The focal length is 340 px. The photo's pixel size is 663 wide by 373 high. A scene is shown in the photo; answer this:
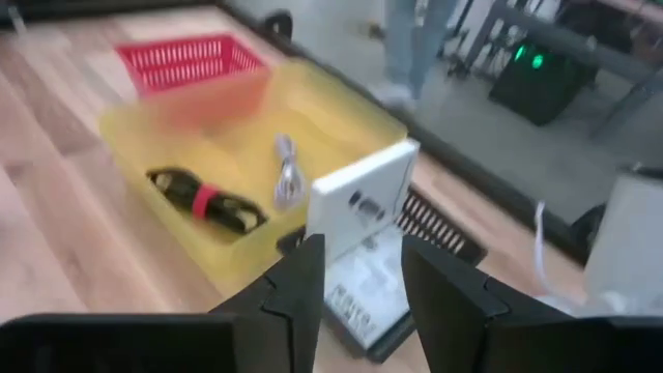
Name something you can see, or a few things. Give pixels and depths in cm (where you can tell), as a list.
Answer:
- black-and-red cable (203, 199)
- yellow bin (342, 114): 43.4 cm

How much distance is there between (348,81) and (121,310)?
0.424 m

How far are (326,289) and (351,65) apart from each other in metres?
2.467

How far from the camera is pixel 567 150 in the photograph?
7.750ft

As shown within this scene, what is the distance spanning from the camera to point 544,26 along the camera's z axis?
93.38 inches

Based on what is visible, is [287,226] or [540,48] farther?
[540,48]

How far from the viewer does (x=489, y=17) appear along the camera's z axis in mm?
2671

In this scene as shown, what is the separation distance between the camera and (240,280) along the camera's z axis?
0.941 feet

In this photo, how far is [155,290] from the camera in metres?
0.266

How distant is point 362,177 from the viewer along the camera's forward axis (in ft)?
0.842

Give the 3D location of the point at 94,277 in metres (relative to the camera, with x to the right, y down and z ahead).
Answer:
(-0.189, 0.070, 0.263)

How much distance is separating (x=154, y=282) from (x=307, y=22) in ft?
10.040

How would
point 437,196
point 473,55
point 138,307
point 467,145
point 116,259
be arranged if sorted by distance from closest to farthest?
point 138,307
point 116,259
point 437,196
point 467,145
point 473,55

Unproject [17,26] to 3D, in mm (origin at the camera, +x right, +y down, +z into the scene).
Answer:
(-430, -220, 454)

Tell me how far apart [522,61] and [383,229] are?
2688mm

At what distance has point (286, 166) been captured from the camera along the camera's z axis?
36.6 centimetres

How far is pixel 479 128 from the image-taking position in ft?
7.577

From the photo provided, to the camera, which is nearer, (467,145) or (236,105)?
(236,105)
